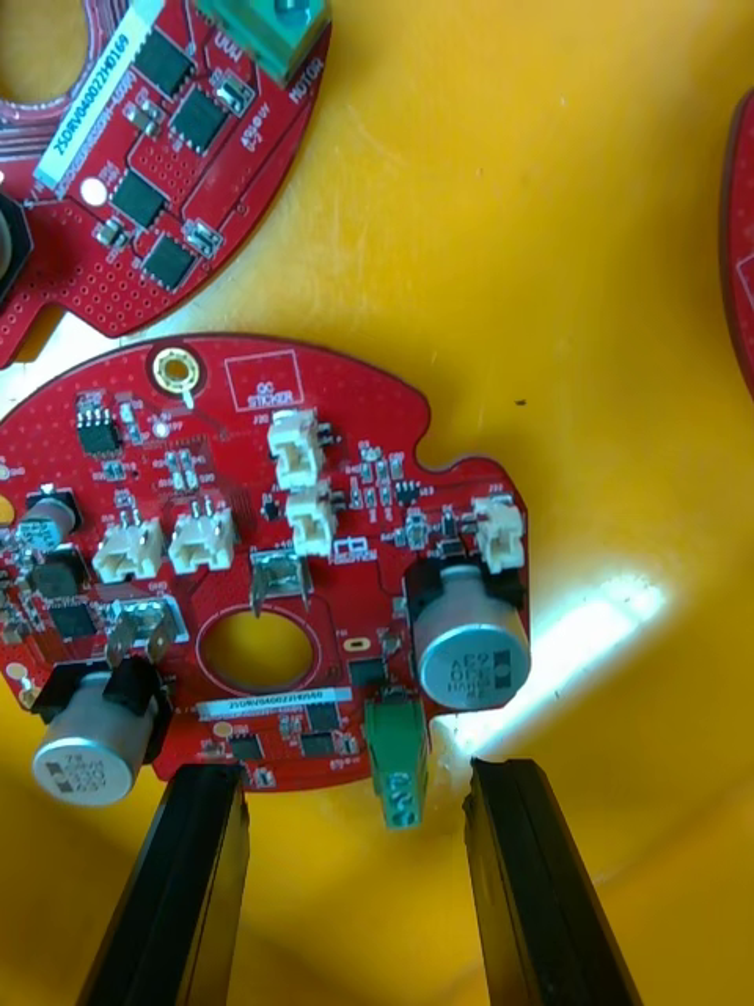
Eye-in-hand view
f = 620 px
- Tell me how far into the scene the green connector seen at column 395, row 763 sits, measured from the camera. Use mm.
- Its depth is about 102 millimeters.
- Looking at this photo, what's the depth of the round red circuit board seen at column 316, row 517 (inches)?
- I'd estimate 3.3 inches.
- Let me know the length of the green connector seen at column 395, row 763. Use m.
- Looks like 0.023 meters.
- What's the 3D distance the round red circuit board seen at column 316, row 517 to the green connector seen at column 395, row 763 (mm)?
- 46 millimeters
